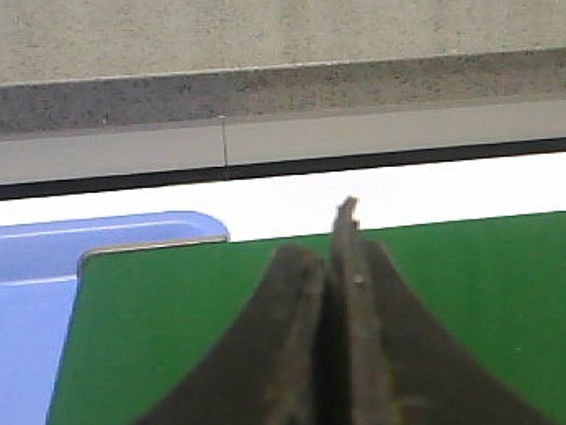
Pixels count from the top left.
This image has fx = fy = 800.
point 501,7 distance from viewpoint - 66.5 cm
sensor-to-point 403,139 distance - 62.5 cm
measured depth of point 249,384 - 7.8 cm
